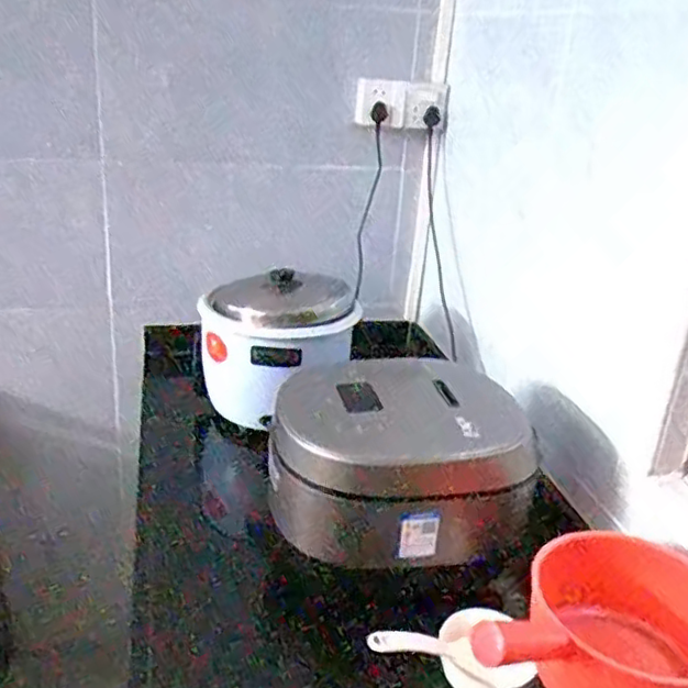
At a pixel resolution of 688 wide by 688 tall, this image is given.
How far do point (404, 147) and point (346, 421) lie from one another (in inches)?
29.73

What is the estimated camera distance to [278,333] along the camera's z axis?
117.3 cm

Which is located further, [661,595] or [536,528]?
[536,528]

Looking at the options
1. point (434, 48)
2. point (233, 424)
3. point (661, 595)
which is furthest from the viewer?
point (434, 48)

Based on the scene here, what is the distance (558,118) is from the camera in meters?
1.075

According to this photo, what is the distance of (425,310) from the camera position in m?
1.618

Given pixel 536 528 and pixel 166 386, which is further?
pixel 166 386

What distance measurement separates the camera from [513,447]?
81.5cm

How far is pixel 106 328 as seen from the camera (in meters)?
1.509

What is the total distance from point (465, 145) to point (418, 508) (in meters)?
0.821

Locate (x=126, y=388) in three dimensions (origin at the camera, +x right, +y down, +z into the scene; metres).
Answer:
(-0.490, 0.101, 1.585)

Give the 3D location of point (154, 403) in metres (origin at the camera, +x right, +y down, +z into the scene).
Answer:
(-0.341, 0.108, 1.265)

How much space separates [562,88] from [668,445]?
21.01 inches

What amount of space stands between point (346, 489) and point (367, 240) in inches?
30.42

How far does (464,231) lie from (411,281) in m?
0.267

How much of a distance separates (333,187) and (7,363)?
2.611ft

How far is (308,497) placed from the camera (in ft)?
2.789

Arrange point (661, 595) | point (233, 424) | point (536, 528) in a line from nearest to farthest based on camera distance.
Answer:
point (661, 595), point (536, 528), point (233, 424)

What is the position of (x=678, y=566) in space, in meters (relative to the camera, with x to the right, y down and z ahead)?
(0.351, 0.233, 0.763)

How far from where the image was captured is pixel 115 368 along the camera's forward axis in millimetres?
1585

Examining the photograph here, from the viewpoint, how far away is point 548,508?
2.782 ft

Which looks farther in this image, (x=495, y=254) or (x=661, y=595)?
(x=495, y=254)

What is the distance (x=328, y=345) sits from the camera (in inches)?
46.35
